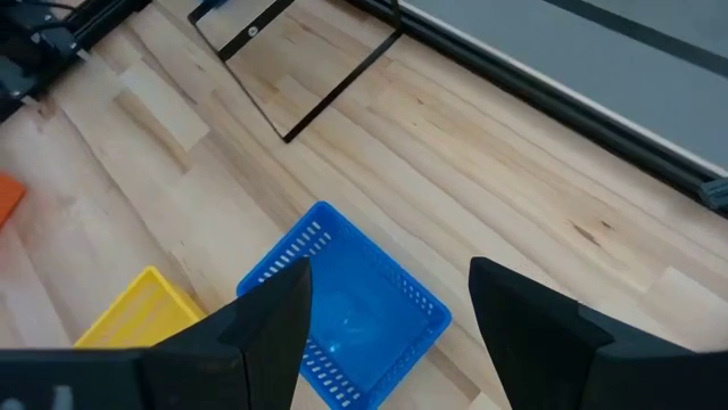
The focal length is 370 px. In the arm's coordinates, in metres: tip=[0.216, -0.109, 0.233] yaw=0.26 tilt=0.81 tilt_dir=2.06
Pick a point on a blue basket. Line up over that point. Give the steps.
Blue basket: pixel (380, 319)
Spot straight below the gripper: (433, 331)
Offset right in the image ~ -0.050 m
Offset up in the image ~ 0.017 m
Image right, in the arm's axes = (cos(yaw), sin(yaw)) = (cos(0.26), sin(0.26)) = (0.966, 0.257)
Image up, in the arm's axes = (-sin(yaw), cos(yaw)) = (-0.257, 0.966)
Move = offset right * image right + offset up * image up = -0.050 * (0.966, 0.257) + 0.017 * (-0.257, 0.966) = (-0.053, 0.004) m
Goal = tip + move = (0.216, -0.109) + (-0.053, 0.004) = (0.163, -0.105) m
Length of the move = sqrt((-0.053)**2 + 0.004**2) = 0.053 m
Lined up to begin with (within 0.02 m)? 0.053 >= 0.02, so no
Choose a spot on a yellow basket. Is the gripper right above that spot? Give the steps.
Yellow basket: pixel (152, 311)
Spot straight below the gripper: (433, 331)
Offset right in the image ~ -0.281 m
Offset up in the image ~ 0.027 m
Image right, in the arm's axes = (cos(yaw), sin(yaw)) = (cos(0.26), sin(0.26)) = (0.966, 0.257)
Image up, in the arm's axes = (-sin(yaw), cos(yaw)) = (-0.257, 0.966)
Move = offset right * image right + offset up * image up = -0.281 * (0.966, 0.257) + 0.027 * (-0.257, 0.966) = (-0.278, -0.046) m
Goal = tip + move = (0.216, -0.109) + (-0.278, -0.046) = (-0.062, -0.155) m
Length of the move = sqrt((-0.278)**2 + (-0.046)**2) = 0.282 m
Lined up (within 0.02 m)? 0.282 >= 0.02, so no
